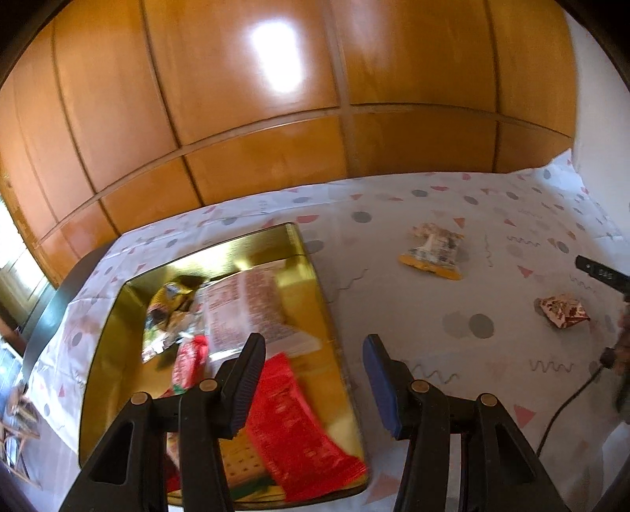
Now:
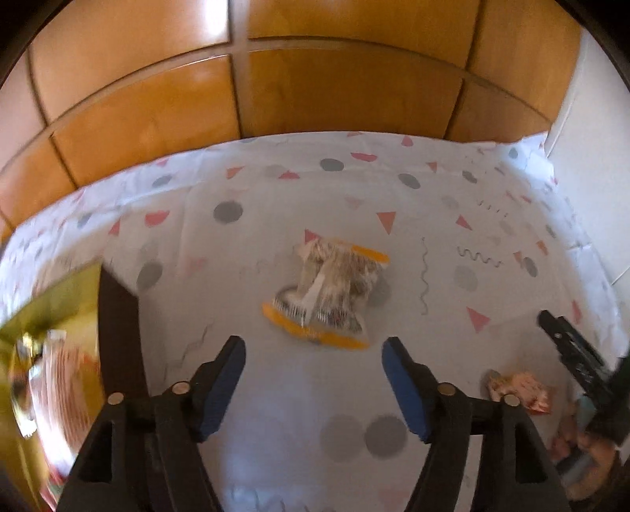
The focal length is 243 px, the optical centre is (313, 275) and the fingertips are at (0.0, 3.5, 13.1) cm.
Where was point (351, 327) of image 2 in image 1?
[452, 265]
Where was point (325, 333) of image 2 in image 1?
[438, 266]
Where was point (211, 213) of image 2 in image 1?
[350, 217]
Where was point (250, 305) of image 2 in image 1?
[390, 258]
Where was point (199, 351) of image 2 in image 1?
[361, 281]
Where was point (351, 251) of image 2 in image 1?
[444, 229]
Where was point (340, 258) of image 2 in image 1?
[439, 230]
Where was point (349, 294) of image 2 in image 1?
[448, 244]
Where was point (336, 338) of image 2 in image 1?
[445, 269]
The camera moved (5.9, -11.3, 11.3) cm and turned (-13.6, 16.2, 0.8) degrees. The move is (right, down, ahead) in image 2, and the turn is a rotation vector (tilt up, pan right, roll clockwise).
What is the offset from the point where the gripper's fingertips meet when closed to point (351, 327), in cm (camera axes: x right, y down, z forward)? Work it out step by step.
Match in image 1: (452, 265)
Lens distortion: noticeable, but triangulation still works here
Corrected for the turn = (452, 265) rotated by (13.6, -16.2, -0.8) degrees = (374, 208)
Disparity in y = 208 - 327 = -119 px
Pixels from centre = 208 - 275 = -67 px
Depth = (focal length * move down - pixels from centre * move ahead) / disparity = (243 * (-11.3) - (-67) * 11.3) / (-119) = (-2745.9 - (-757.1)) / (-119) = -1988.8 / (-119) = 16.7 cm
Right of the camera ~ 2.7 cm
Down from the camera ~ 3.7 cm
Offset = (right, down, depth) - fingertips = (2.7, 3.7, 16.7) - (0.0, 3.5, 13.1) = (2.7, 0.2, 3.6) cm
Would closing now pinch that exact spot? no
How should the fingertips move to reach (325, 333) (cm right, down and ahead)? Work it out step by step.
Match in image 1: (438, 266)
Lens distortion: small
Corrected for the turn = (438, 266) rotated by (13.6, -16.2, -0.8) degrees = (362, 209)
Disparity in y = 209 - 333 = -124 px
Pixels from centre = 209 - 275 = -66 px
Depth = (focal length * move down - pixels from centre * move ahead) / disparity = (243 * (-11.3) - (-66) * 11.3) / (-124) = (-2745.9 - (-745.8)) / (-124) = -2000.1 / (-124) = 16.1 cm
Right of the camera ~ 0.9 cm
Down from the camera ~ 4.0 cm
Offset = (right, down, depth) - fingertips = (0.9, 4.0, 16.1) - (0.0, 3.5, 13.1) = (0.9, 0.5, 3.0) cm
Would closing now pinch that exact spot? no
